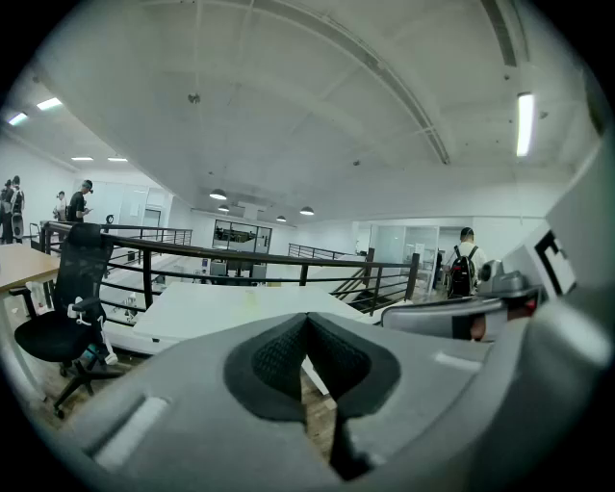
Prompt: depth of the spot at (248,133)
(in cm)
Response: 277 centimeters.

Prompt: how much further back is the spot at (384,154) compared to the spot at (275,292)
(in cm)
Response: 189 centimeters.

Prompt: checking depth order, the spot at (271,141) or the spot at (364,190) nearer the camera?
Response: The spot at (271,141).

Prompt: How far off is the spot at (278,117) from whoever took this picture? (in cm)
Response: 239 centimeters.

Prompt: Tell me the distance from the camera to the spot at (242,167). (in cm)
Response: 417 centimeters.

